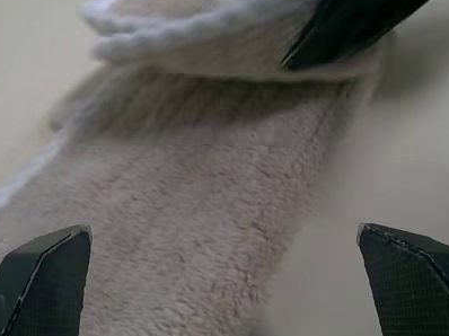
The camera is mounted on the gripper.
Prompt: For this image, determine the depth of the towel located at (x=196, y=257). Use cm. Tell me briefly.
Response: It's 13.4 cm away.

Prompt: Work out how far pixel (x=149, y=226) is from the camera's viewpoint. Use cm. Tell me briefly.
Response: 14.6 cm or so.

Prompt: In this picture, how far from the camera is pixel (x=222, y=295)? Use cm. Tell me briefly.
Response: Roughly 12.5 cm from the viewpoint.

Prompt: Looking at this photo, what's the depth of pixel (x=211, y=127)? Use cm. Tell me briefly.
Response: It's about 18.0 cm away.

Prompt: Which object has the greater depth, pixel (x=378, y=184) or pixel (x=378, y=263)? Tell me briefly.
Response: Pixel (x=378, y=184) is further.

